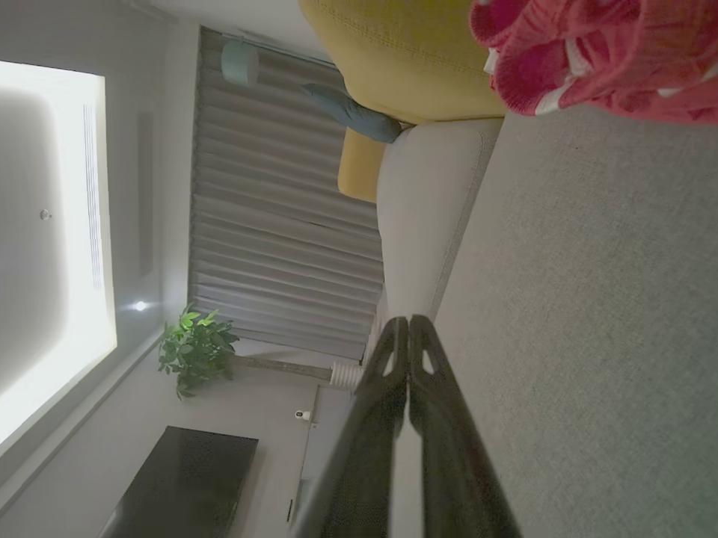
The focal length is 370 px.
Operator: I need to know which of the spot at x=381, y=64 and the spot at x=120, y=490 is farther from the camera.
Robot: spot at x=120, y=490
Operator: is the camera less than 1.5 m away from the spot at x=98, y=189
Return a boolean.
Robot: false
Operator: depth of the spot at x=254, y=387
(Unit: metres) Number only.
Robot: 3.72
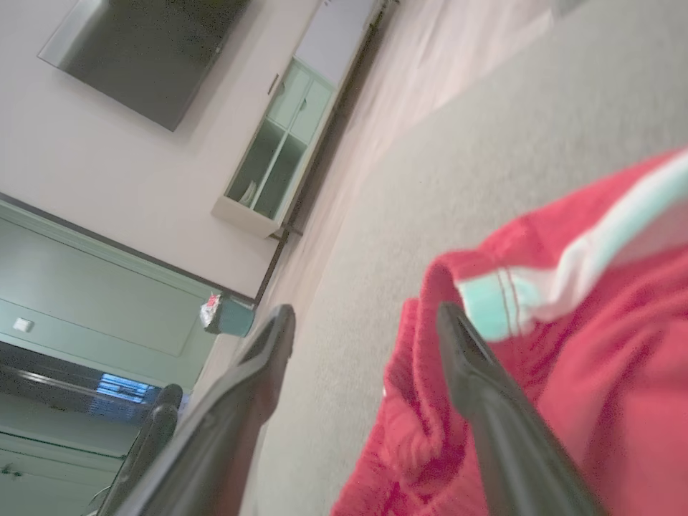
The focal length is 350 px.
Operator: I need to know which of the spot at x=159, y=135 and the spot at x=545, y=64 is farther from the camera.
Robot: spot at x=159, y=135
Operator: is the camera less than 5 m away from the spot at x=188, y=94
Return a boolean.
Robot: true
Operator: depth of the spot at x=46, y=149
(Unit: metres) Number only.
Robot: 1.91
